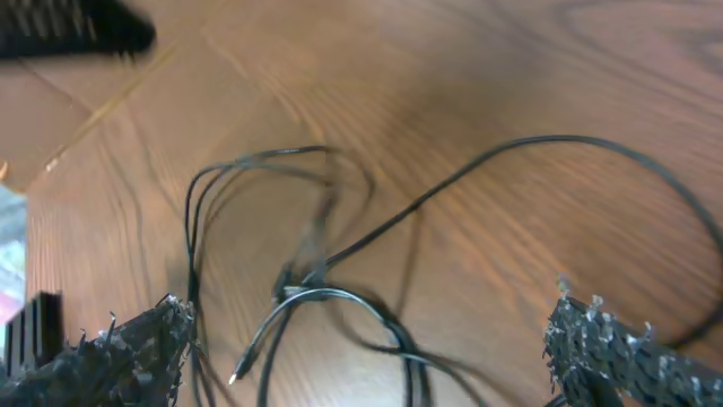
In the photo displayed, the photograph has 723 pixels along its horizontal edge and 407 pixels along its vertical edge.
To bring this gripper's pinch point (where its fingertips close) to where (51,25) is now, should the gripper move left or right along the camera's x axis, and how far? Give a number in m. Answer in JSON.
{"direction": "left", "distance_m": 0.107}

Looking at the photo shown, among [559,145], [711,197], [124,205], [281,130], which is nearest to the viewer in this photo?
[711,197]

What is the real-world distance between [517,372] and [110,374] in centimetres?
22.6

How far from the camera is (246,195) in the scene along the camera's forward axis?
1.359 feet

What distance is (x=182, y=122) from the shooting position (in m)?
0.561

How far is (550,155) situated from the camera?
11.13 inches

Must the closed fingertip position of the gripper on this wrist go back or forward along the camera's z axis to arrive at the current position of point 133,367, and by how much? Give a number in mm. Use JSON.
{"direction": "back", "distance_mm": 18}

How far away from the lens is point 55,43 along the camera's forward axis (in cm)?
13.0

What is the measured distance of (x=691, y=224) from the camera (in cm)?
22.3

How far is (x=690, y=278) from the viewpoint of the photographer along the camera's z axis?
211mm

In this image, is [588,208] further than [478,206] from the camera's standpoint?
No

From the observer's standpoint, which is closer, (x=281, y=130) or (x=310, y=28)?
(x=281, y=130)

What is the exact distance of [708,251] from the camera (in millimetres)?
213

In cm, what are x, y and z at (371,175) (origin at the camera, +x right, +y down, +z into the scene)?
(1.2, -2.5, 35.0)

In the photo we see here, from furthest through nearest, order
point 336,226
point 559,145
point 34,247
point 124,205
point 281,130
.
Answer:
point 34,247, point 124,205, point 281,130, point 336,226, point 559,145

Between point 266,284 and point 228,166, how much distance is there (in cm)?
18.0

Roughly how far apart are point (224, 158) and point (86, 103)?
43.4 centimetres

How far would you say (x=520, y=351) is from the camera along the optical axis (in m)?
0.230

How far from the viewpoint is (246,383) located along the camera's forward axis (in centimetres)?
30.3

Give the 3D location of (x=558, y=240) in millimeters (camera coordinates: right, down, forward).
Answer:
(138, 27, 251)

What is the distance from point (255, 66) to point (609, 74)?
1.467ft

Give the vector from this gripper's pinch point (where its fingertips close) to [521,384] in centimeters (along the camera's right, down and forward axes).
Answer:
(10.0, 7.7, 12.7)

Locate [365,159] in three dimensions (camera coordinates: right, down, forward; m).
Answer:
(0.007, -0.041, 0.363)

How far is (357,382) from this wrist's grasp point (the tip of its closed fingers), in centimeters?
19.5

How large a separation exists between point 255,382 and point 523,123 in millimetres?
309

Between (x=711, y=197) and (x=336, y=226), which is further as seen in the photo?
(x=336, y=226)

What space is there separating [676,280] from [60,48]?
322 mm
